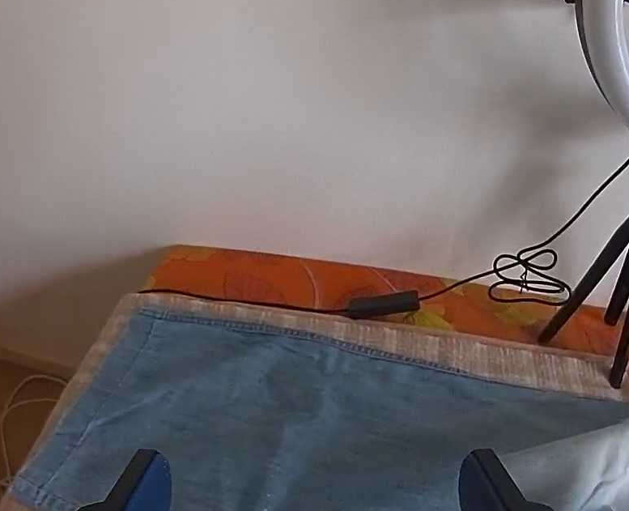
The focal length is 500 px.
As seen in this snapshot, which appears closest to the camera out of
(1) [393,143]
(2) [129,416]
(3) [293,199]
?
(2) [129,416]

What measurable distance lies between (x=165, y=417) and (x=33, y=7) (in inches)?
18.93

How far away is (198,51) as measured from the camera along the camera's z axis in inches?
18.65

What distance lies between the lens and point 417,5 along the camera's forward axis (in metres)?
0.406

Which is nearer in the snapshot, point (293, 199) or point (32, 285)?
point (293, 199)

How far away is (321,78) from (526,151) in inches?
8.39

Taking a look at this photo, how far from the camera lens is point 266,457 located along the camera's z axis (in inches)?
13.93

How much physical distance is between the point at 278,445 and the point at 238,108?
336 mm

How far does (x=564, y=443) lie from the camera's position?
329mm

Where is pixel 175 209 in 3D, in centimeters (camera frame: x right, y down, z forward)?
(-17.1, -6.0, 60.1)

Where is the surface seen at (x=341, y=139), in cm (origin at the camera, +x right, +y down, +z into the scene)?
(2.7, -11.9, 50.2)

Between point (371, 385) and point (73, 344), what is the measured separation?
2.143 ft

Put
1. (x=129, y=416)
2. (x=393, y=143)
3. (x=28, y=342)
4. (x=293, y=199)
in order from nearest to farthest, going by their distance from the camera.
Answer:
(x=129, y=416), (x=393, y=143), (x=293, y=199), (x=28, y=342)

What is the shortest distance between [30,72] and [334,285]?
456 mm

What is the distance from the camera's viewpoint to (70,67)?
507 millimetres

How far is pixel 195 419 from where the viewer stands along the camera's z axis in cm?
37.7

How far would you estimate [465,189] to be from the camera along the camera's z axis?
0.502m

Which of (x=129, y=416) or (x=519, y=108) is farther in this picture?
(x=519, y=108)

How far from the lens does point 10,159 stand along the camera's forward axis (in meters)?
0.606

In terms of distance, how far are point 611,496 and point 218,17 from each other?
1.797 feet

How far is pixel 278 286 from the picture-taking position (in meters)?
0.533

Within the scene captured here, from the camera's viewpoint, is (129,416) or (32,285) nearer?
(129,416)

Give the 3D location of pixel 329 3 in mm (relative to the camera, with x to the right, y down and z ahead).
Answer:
(13, -235, 422)
